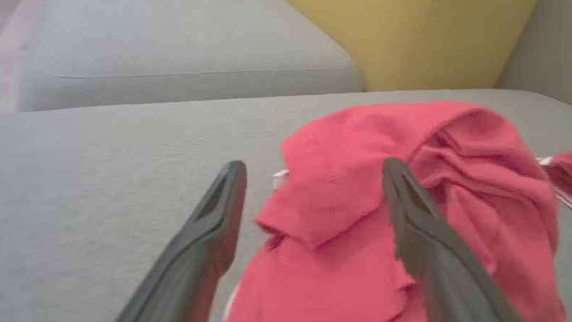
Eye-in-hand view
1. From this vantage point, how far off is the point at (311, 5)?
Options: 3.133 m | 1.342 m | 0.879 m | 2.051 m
0.879 m
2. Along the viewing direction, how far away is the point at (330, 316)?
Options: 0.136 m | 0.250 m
0.136 m
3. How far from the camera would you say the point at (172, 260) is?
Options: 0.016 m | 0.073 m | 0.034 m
0.073 m
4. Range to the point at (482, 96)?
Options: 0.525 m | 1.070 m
0.525 m
